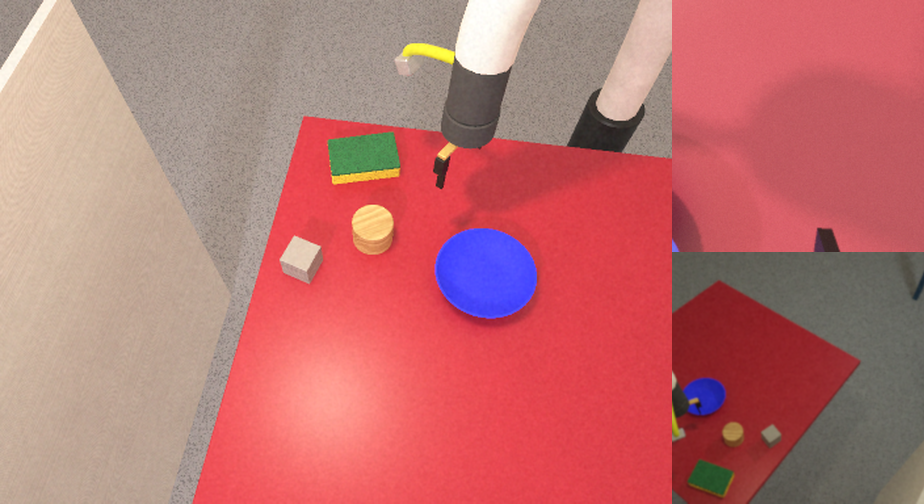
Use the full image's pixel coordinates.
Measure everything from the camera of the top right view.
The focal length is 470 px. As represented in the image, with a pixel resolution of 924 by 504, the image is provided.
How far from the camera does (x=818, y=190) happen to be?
270 mm

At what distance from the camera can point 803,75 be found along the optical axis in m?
0.234

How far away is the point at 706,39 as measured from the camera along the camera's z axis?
218 millimetres

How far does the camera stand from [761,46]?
0.223 meters
